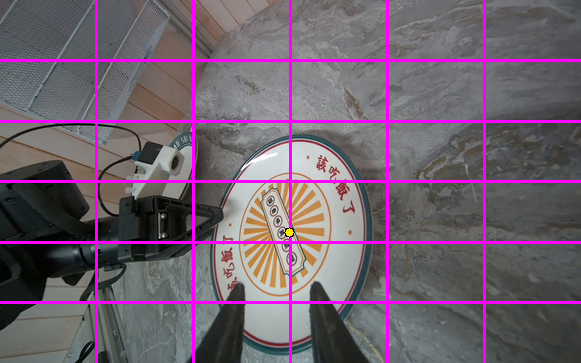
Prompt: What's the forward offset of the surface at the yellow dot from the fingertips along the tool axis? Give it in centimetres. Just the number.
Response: 10.7

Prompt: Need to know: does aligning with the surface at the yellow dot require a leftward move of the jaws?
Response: No

